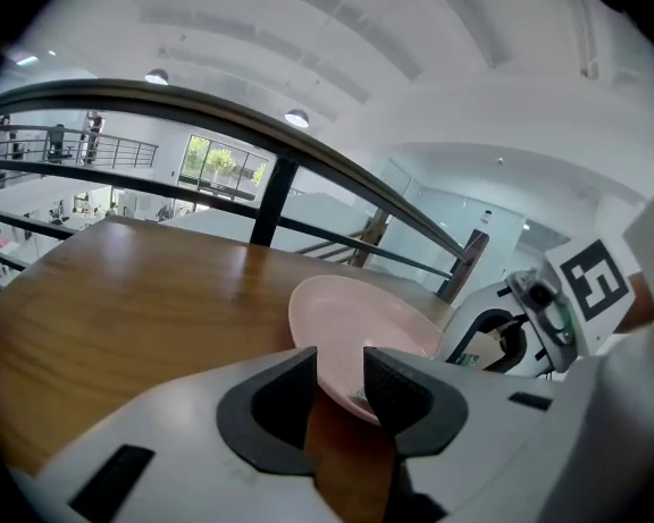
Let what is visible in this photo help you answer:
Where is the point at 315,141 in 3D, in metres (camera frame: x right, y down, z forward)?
(-0.035, -0.320, 0.405)

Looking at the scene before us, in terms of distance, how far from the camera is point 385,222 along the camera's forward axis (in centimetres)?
265.4

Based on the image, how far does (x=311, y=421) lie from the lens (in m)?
0.10

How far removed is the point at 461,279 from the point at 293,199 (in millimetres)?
1989

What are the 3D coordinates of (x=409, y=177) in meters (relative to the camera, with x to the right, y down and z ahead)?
(2.165, -2.272, 4.042)

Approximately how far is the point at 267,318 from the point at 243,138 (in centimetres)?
41.3

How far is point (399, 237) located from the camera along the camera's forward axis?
14.631 ft

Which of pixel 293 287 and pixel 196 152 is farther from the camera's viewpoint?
pixel 196 152

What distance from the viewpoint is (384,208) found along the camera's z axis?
0.62 m

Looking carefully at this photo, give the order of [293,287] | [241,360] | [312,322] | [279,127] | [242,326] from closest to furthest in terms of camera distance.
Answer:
[241,360], [242,326], [312,322], [293,287], [279,127]

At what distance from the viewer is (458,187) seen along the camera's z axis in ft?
10.57

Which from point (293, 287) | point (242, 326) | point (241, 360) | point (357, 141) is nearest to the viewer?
point (241, 360)

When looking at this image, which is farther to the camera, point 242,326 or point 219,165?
point 219,165

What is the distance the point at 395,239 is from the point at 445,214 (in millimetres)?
1472

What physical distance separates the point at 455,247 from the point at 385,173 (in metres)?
3.56

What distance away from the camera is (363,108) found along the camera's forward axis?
134.75 inches

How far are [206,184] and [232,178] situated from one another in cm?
71.3

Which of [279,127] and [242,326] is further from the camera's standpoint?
[279,127]

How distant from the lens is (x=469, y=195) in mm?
2995

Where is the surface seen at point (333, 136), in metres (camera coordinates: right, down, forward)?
(0.140, -3.793, 4.571)

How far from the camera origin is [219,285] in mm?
210

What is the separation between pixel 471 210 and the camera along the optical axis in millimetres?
3014

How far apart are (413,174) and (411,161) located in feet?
1.23
